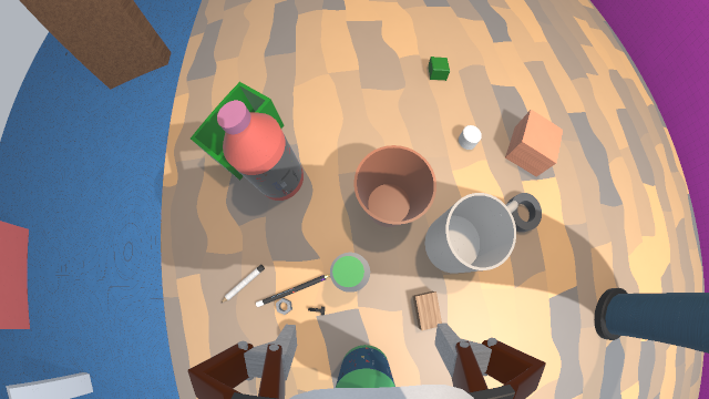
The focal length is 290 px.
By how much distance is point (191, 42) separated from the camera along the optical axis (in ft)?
1.671

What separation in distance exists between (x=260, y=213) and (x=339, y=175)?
0.125m

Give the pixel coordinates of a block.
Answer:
(427,310)

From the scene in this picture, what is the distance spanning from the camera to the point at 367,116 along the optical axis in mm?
435

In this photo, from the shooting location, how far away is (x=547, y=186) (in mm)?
396

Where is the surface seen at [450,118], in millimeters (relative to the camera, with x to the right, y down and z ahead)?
(152, -129, 431)

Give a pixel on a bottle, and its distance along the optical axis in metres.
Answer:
(350,272), 0.268 metres

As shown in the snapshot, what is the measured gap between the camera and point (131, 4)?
1.056 metres

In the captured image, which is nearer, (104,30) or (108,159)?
(104,30)

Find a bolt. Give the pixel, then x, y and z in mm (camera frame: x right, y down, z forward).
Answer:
(318, 309), at (-46, 142, 354)

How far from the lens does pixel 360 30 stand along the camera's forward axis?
48.9cm

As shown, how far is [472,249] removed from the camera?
1.220 ft

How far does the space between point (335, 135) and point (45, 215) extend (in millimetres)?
2477

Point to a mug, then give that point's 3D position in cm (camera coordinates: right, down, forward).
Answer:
(472, 234), at (16.4, 4.8, 37.7)

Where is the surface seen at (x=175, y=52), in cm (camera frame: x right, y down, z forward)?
(-125.1, -102.6, 157.6)

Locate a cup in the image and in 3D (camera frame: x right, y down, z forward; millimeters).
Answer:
(394,185), at (56, -19, 400)

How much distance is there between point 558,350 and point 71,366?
2437mm

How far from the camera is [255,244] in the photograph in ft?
1.272

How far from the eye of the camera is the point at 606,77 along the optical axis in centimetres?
46.1

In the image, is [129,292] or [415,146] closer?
[415,146]

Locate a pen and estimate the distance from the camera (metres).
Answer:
(293, 290), 0.362 metres

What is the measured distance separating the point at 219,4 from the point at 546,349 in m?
0.958

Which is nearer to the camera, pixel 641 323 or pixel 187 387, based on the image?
pixel 641 323
